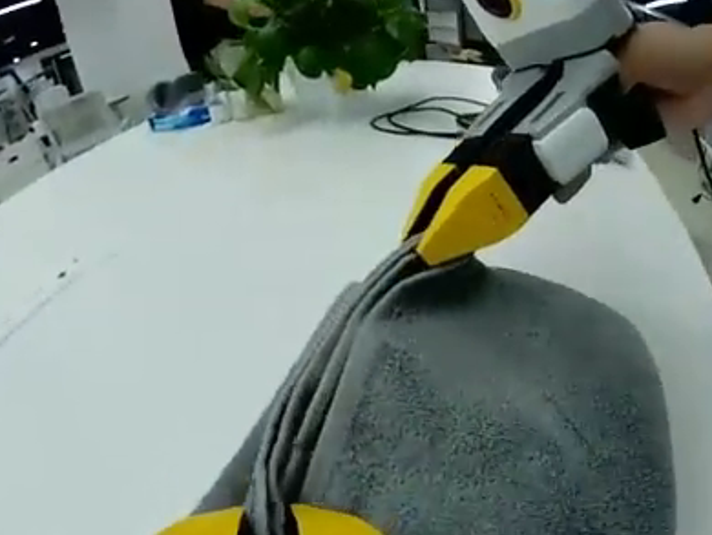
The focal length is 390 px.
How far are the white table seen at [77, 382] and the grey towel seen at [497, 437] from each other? ~24.0 centimeters.
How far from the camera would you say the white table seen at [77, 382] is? ~19.2 centimeters.
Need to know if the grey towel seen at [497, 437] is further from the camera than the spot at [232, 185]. Nope.
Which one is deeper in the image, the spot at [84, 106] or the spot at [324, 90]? The spot at [84, 106].
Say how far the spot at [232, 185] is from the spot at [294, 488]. ~37.1 centimeters.
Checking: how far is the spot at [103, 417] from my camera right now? ~17.2 centimeters.
